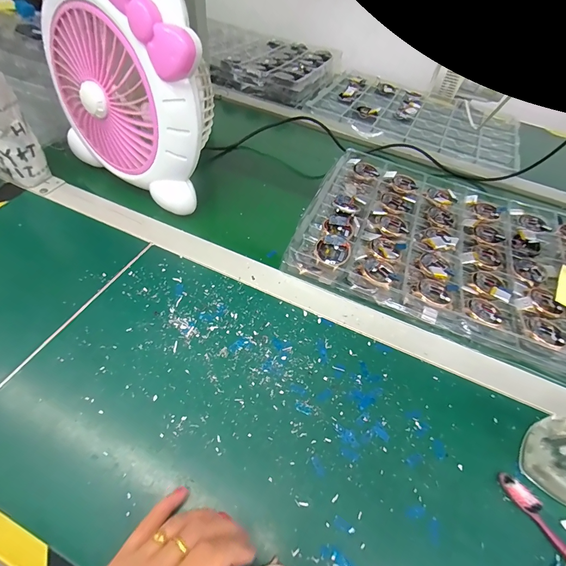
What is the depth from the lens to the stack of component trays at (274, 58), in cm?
81.6
